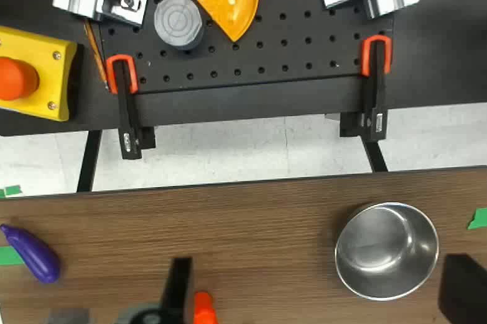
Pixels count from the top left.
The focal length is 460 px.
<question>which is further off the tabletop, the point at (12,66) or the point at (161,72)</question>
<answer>The point at (12,66)</answer>
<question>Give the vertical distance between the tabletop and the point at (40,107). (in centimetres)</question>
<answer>About 3.2 cm</answer>
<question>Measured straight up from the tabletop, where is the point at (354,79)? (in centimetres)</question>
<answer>About 0.0 cm</answer>
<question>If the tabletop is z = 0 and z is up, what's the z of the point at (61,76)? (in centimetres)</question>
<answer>About 3.0 cm</answer>
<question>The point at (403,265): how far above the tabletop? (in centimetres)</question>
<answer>About 1.9 cm</answer>
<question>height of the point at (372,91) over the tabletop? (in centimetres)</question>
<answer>About 2.6 cm</answer>
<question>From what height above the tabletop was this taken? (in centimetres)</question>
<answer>About 53.0 cm</answer>
